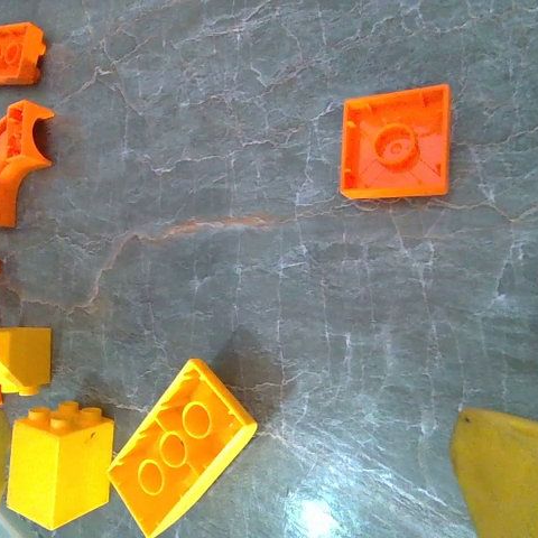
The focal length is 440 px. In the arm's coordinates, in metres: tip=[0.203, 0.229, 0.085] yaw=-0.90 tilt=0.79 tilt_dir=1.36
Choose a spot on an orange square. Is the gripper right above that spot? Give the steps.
Orange square: pixel (396, 133)
Going straight down, the gripper lands at: (340, 387)
Error right in the image ≈ 0.025 m
Error up in the image ≈ 0.083 m
Image right, in the arm's axes = (cos(yaw), sin(yaw)) = (cos(-0.90), sin(-0.90)) = (0.622, -0.783)
Image up, in the arm's axes = (-sin(yaw), cos(yaw)) = (0.783, 0.622)
Move = error right * image right + error up * image up = 0.025 * (0.622, -0.783) + 0.083 * (0.783, 0.622) = (0.081, 0.032) m
Target = tip + move = (0.203, 0.229) + (0.081, 0.032) = (0.284, 0.261) m
Length of the move = sqrt(0.081^2 + 0.032^2) = 0.087 m
Lined up (within 0.02 m)? 0.087 >= 0.02, so no
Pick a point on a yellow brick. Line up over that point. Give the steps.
Yellow brick: pixel (62, 448)
Going straight down, the gripper lands at: (340, 387)
Error right in the image ≈ -0.109 m
Error up in the image ≈ -0.030 m
Image right, in the arm's axes = (cos(yaw), sin(yaw)) = (cos(-0.90), sin(-0.90)) = (0.622, -0.783)
Image up, in the arm's axes = (-sin(yaw), cos(yaw)) = (0.783, 0.622)
Move = error right * image right + error up * image up = -0.109 * (0.622, -0.783) + (-0.030) * (0.783, 0.622) = (-0.091, 0.067) m
Target = tip + move = (0.203, 0.229) + (-0.091, 0.067) = (0.112, 0.296) m
Length of the move = sqrt((-0.091)^2 + 0.067^2) = 0.113 m
Lined up to begin with (within 0.02 m)? 0.113 >= 0.02, so no
